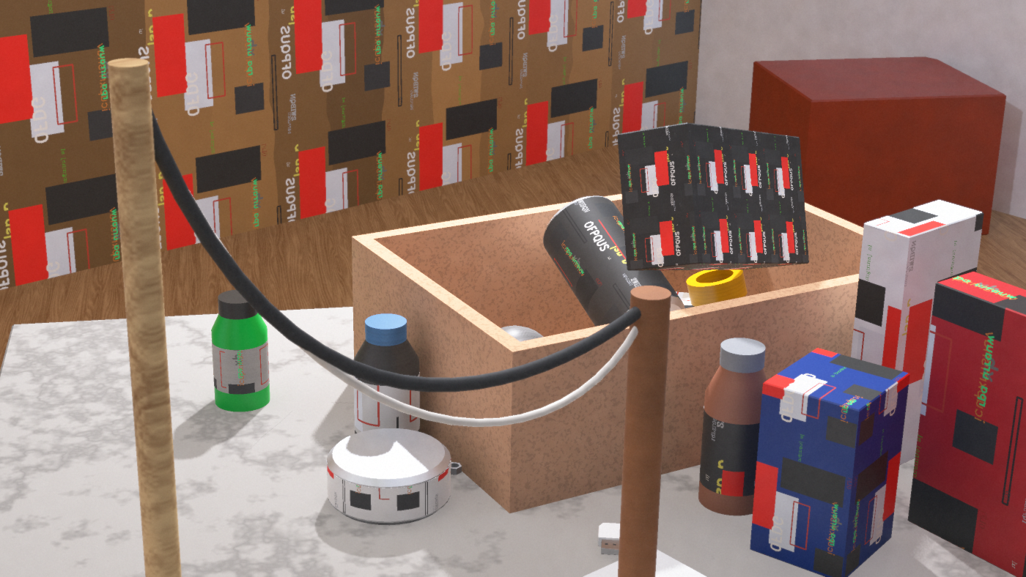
- distance from the box near 828,462 to the plug near 609,538: 15.4 centimeters
- distance from the bottle near 732,428 to the spot at pixel 599,444: 9.7 centimeters
- distance from the spot at pixel 273,340 to the spot at pixel 572,238: 29.1 centimeters
- distance from the spot at pixel 602,127 to the spot at pixel 606,523: 356.7 centimeters
- distance from the spot at pixel 571,102 to the spot at pixel 629,422: 361.4 centimeters
- lens-to-plug near 609,538 distance: 105.8 centimeters
- lens-to-bottle near 732,428 distance: 108.1 centimeters
